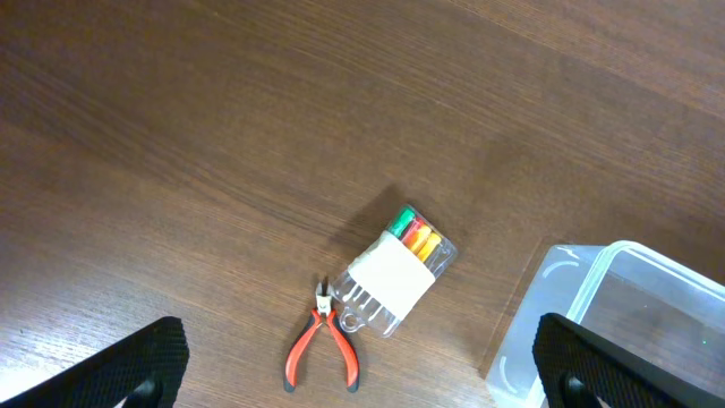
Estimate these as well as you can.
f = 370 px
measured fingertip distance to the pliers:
27.0 cm
